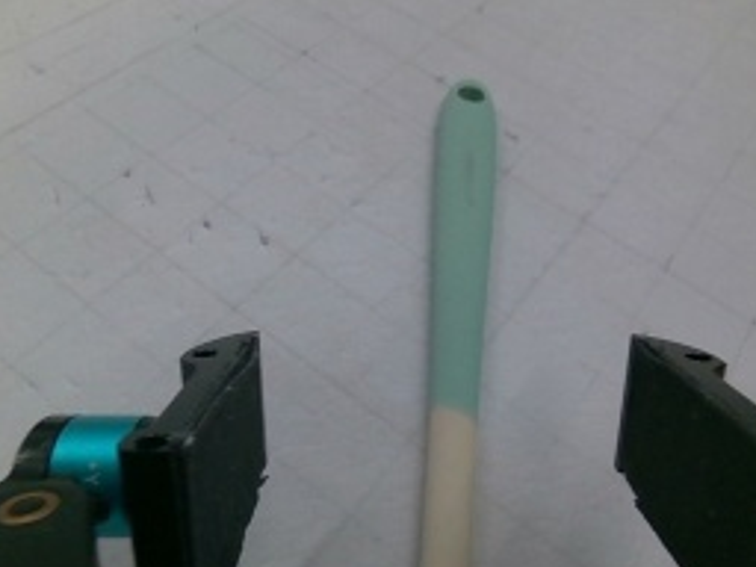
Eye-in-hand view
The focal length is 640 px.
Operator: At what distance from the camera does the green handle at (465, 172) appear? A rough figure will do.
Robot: It's roughly 6 in from the lens.
